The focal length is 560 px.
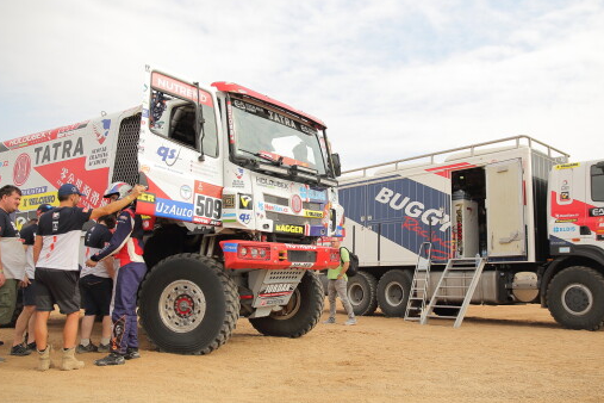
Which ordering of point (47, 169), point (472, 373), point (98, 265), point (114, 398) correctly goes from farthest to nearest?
1. point (47, 169)
2. point (98, 265)
3. point (472, 373)
4. point (114, 398)

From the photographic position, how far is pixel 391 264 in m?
13.4

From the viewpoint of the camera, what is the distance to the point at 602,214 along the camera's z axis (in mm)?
10051

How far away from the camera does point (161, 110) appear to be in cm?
638

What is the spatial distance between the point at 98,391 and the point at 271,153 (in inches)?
138

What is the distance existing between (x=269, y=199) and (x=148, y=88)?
6.11 feet

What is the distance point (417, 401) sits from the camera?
448 cm

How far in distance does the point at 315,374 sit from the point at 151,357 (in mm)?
1845

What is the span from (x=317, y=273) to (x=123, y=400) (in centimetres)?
426

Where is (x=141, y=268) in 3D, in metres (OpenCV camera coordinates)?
(-1.69, 0.71, 5.96)

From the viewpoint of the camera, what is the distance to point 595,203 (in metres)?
10.2

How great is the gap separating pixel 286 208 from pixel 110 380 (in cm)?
293

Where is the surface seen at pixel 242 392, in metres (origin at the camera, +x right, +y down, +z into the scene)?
(-0.50, 1.59, 4.69)

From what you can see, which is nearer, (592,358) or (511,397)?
(511,397)

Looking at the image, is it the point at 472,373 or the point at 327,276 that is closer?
the point at 472,373

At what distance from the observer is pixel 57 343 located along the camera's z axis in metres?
7.25

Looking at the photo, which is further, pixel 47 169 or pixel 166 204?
pixel 47 169

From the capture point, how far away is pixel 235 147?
665 centimetres

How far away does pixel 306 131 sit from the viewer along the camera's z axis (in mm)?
7848

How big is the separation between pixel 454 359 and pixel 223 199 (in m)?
3.32

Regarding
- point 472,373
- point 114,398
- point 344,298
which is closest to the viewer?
point 114,398

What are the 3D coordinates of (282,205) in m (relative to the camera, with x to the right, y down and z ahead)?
(-0.23, 0.05, 6.91)

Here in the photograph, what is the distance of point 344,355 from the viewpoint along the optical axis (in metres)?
6.78
